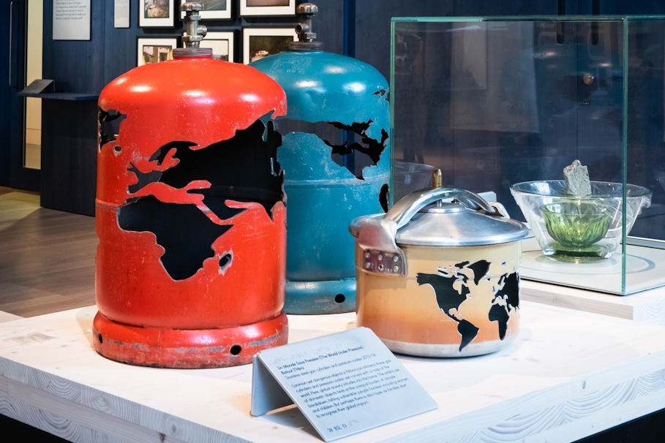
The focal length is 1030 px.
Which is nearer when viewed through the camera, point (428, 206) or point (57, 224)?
point (428, 206)

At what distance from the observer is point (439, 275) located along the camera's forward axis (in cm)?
134

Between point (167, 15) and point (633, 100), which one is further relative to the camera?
point (167, 15)

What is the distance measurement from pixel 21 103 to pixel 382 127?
307 inches

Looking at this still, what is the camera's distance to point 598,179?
1.91 metres

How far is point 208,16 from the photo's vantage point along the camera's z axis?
712cm

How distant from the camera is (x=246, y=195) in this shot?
1351 mm

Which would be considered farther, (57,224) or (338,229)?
(57,224)

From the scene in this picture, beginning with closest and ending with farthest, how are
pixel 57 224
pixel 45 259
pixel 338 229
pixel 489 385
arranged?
pixel 489 385 → pixel 338 229 → pixel 45 259 → pixel 57 224

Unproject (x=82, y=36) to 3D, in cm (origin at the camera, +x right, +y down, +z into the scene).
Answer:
(-193, -142, 797)

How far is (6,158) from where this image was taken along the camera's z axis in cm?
923

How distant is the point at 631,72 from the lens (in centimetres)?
183

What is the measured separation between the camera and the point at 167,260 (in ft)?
4.37

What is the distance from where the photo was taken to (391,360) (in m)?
1.23

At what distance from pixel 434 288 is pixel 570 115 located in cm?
74

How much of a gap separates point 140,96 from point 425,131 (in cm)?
81

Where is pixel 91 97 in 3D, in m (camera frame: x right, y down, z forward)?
(-1.75, -0.90, 7.50)

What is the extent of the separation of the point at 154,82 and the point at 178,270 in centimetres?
24

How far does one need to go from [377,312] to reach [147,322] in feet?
1.00

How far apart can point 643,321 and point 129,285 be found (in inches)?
34.0

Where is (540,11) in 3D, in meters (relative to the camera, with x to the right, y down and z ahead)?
(1.06, -1.07, 5.17)

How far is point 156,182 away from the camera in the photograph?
51.8 inches

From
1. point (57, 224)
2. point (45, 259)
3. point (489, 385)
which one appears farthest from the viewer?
point (57, 224)
